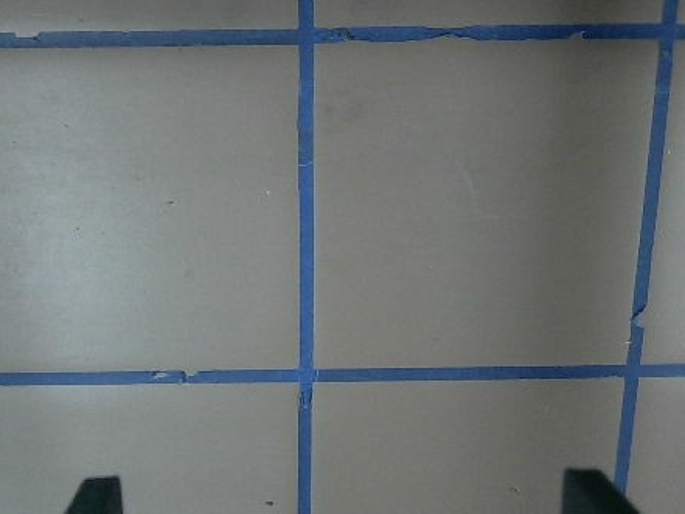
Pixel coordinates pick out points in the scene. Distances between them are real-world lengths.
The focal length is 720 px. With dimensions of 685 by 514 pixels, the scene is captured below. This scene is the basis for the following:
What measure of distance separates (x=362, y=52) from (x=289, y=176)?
9.6cm

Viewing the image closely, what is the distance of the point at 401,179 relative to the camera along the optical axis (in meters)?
0.499

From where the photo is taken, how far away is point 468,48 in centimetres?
48.1

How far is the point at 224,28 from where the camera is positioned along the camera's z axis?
464 mm

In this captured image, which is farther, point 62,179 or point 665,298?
point 665,298

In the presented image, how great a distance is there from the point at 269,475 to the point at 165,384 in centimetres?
10.7

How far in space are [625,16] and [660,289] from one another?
19.4 centimetres

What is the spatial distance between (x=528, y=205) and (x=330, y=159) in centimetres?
14.3

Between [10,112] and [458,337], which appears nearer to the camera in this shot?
[10,112]

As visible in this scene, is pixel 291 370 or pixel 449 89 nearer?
pixel 449 89

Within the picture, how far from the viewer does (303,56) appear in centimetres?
47.3

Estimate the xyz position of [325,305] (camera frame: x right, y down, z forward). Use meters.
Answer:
(-0.013, 0.034, 0.518)

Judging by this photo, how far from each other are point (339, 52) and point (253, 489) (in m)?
0.330

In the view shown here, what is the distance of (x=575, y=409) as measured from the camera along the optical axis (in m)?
0.554

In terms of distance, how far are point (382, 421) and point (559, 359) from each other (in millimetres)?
137

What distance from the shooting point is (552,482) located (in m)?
0.568

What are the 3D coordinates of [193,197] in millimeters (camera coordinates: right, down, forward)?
(-103, -41, 491)

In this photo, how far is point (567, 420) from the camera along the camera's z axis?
556 mm

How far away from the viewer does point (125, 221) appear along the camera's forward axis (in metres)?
0.491

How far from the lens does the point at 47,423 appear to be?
0.525 metres

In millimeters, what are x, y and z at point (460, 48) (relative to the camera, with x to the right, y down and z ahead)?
(78, -139, 480)
